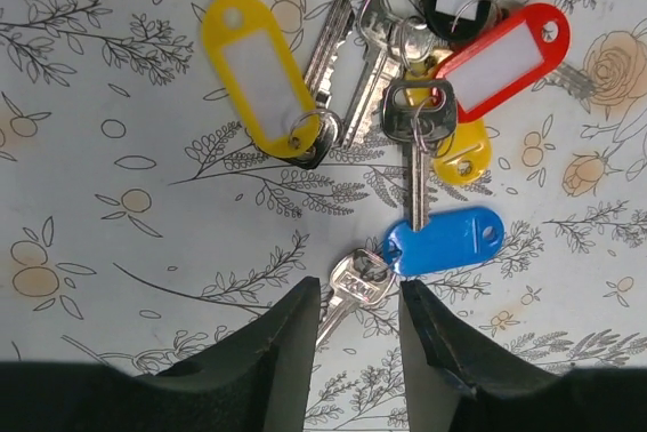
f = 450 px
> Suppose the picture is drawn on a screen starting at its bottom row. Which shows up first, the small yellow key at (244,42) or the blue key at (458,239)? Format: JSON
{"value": "the blue key"}
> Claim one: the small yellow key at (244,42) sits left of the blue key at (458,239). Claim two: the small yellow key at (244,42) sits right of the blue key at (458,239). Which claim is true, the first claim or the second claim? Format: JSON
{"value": "the first claim"}
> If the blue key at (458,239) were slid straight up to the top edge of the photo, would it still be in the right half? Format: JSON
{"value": "yes"}
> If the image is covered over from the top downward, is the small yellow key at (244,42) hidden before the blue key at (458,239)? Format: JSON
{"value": "yes"}
